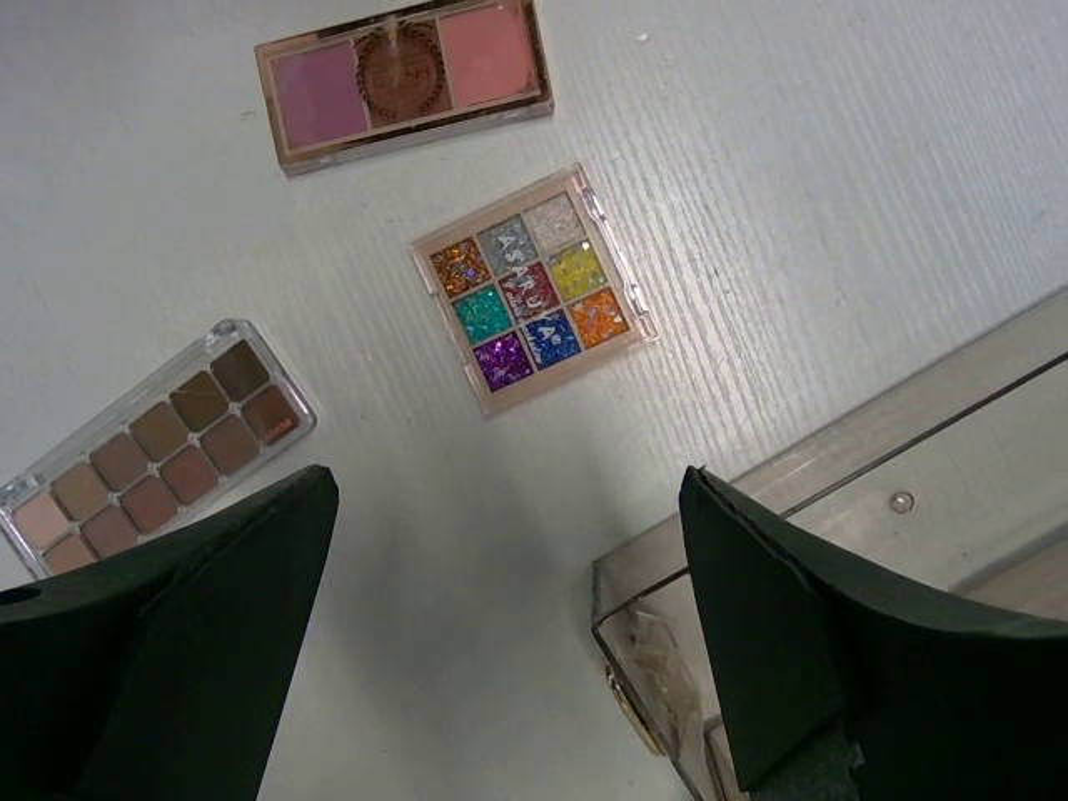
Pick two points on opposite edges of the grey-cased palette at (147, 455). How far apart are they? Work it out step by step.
True size: about 5.3 cm
Edges: (110, 405), (190, 514)
Size in pixels = sqrt((190 - 110)^2 + (514 - 405)^2) = 135 px
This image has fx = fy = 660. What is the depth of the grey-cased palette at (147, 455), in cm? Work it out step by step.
Depth = focal length * true size / size in pixels = 660 * 5.3 / 135 = 25.9 cm
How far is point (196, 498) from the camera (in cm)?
25.5
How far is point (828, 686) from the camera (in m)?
0.08
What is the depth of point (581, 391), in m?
0.25
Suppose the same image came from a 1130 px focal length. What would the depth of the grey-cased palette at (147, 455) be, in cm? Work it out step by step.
Depth = focal length * true size / size in pixels = 1130 * 5.3 / 135 = 44.4 cm
